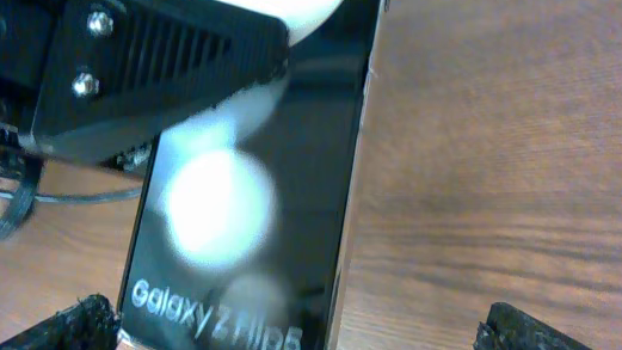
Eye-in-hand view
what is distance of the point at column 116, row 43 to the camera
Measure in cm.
around 11.5 cm
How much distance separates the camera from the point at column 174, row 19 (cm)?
around 11.0 cm
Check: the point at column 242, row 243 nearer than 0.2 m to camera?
yes
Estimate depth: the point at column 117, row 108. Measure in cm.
around 10.9 cm
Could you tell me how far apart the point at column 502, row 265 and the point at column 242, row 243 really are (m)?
around 0.128 m
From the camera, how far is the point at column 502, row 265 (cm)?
around 17.3 cm
